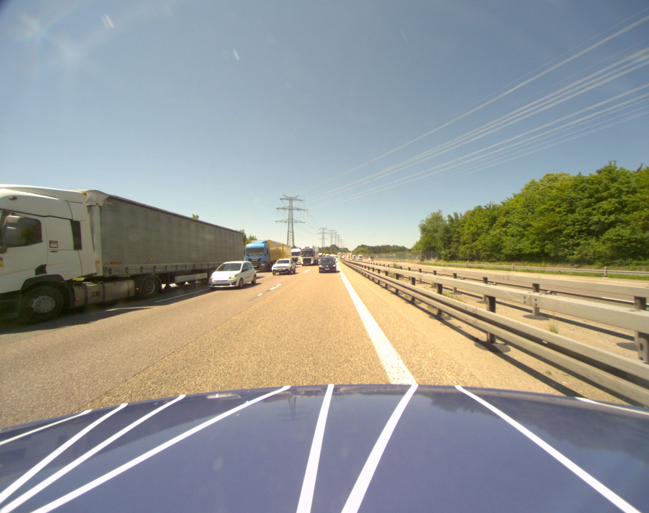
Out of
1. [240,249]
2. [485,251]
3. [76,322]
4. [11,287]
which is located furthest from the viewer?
[485,251]

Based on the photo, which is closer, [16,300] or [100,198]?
[16,300]

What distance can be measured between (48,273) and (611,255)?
145 ft

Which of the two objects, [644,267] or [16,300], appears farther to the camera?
[644,267]

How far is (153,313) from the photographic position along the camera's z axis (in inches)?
328

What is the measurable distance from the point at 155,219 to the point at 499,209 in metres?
54.2

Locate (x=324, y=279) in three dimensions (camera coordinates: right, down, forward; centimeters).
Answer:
(1, 173, 1820)

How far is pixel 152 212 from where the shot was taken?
10.9 m

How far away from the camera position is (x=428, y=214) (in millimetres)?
69783

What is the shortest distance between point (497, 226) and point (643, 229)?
62.9ft

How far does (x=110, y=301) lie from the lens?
8.90 metres

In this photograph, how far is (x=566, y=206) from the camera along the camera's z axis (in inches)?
1246

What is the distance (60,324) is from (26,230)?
9.14ft

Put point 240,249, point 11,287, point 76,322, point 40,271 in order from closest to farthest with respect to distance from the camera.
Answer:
point 11,287 → point 40,271 → point 76,322 → point 240,249

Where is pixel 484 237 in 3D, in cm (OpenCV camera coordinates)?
(2992, -341, 4541)

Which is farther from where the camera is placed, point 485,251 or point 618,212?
point 485,251

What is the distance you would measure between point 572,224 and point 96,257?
148 feet

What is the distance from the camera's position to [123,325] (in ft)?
22.5

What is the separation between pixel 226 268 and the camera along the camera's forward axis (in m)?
14.9

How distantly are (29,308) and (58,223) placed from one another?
2.43 meters

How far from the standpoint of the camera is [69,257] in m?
7.60

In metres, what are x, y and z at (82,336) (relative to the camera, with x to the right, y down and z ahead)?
(-5.63, 1.87, 5.92)

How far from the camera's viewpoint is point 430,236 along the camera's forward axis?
2603 inches
